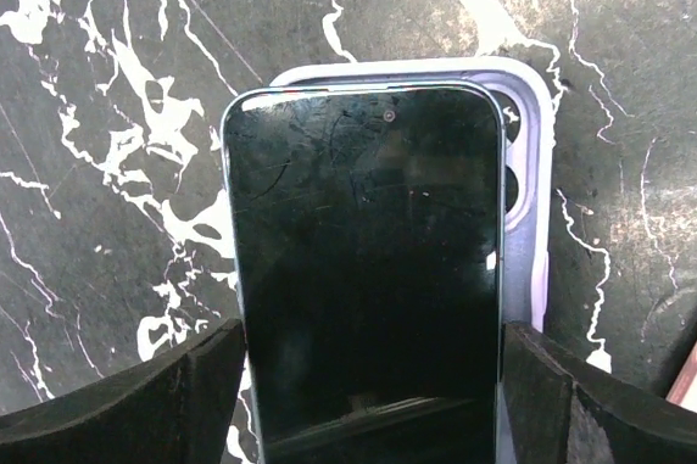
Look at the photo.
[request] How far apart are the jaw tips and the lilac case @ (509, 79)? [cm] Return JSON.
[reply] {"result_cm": 7.7}
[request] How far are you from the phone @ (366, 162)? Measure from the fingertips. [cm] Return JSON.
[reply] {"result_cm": 5.0}
